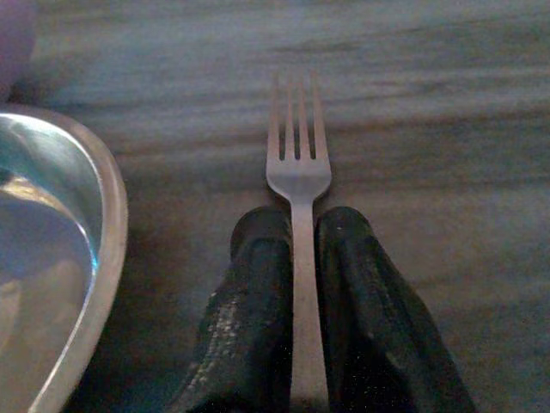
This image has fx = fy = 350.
(1) Is the spot at (440,210) set back farther from the camera than the spot at (369,284)?
Solution: Yes
(2) Depth estimate for the spot at (534,375), please. I need it in inches. Reply in plain English.
Solution: I'd estimate 3.2 in.
(3) Estimate the distance that separates the fork at (297,163) and the spot at (369,284). I need it in inches. Reply in plain English.
Solution: Somewhere around 2.9 in.
(4) depth from camera for the fork at (297,163)
I need it in inches. Reply in plain English.
Solution: Roughly 5.1 in from the viewpoint.
